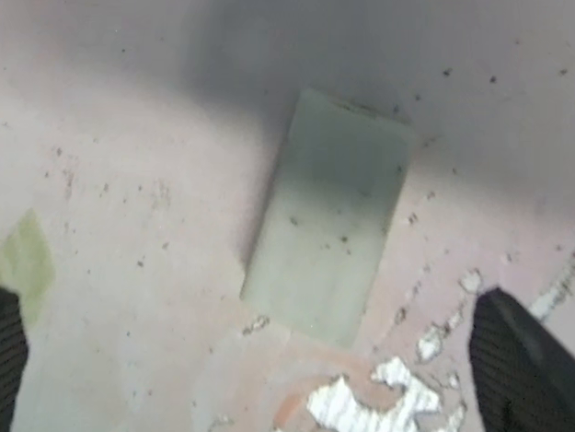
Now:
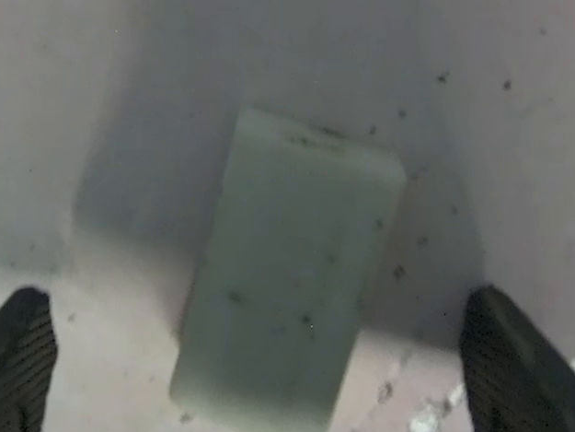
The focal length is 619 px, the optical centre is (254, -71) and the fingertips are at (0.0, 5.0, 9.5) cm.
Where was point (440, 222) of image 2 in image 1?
[444, 181]
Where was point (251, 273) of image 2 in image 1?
[306, 203]
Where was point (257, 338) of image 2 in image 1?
[308, 252]
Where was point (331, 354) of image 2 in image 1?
[362, 265]
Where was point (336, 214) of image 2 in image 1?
[368, 161]
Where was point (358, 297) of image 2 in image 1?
[382, 223]
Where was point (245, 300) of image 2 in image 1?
[300, 223]
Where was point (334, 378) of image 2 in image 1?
[363, 287]
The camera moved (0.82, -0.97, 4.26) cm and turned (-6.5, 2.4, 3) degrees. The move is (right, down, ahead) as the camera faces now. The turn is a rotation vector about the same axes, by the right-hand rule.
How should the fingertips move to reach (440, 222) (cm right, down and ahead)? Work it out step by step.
Same point in image 1: (444, 181)
Lens distortion: small
With the camera's turn undone = (444, 181) rotated by (6.5, -2.4, -3) degrees = (420, 91)
Parallax in y = 91 − 222 = -131 px
Pixels from centre = 91 − (-71) = 162 px
Depth = (focal length × move down − pixels from centre × move ahead) ÷ parallax = (619 × (-0.97) − 162 × 4.26) ÷ (-131) = (-600.43 − 690.12) ÷ (-131) = -1290.55 ÷ (-131) = 9.9 cm
Right of the camera ≈ 3.0 cm
Down from the camera ≈ 4.3 cm
From the fingertips = (right, down, depth) − fingertips = (3.0, 4.3, 9.9) − (0.0, 5.0, 9.5) = (3.0, -0.7, 0.4) cm
Between the fingers? maybe
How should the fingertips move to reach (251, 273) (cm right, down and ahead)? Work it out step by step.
Same point in image 1: (306, 203)
Lens distortion: small
With the camera's turn undone = (306, 203) rotated by (6.5, -2.4, -3) degrees = (290, 120)
Parallax in y = 120 − 273 = -153 px
Pixels from centre = 120 − (-71) = 191 px
Depth = (focal length × move down − pixels from centre × move ahead) ÷ parallax = (619 × (-0.97) − 191 × 4.26) ÷ (-153) = (-600.43 − 813.66) ÷ (-153) = -1414.09 ÷ (-153) = 9.2 cm
Right of the camera ≈ 0.0 cm
Down from the camera ≈ 4.8 cm
From the fingertips = (right, down, depth) − fingertips = (0.0, 4.8, 9.2) − (0.0, 5.0, 9.5) = (0.0, -0.2, -0.3) cm
Between the fingers? yes
